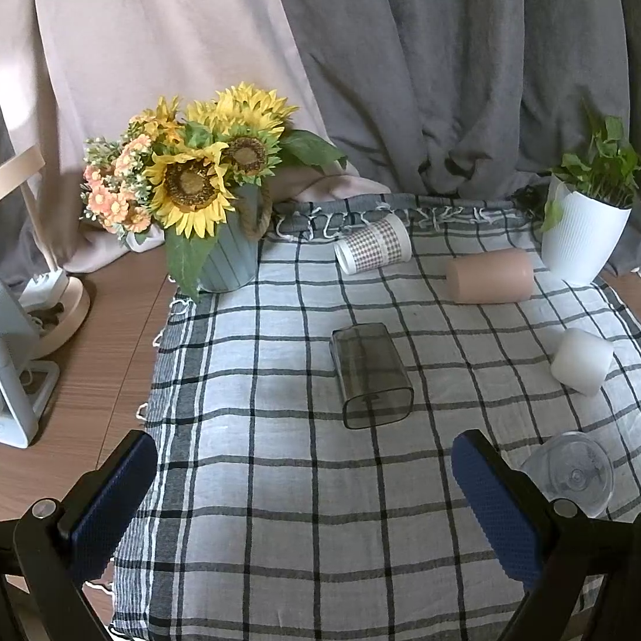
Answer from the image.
In the real world, how wide is the patterned cup, in metres? Digits only. 0.058
Give me a length estimate for the patterned cup. (in metres) Digits only. 0.104
Which of the patterned cup and the potted plant at x=192, y=174 is at the greater distance from the camera? patterned cup
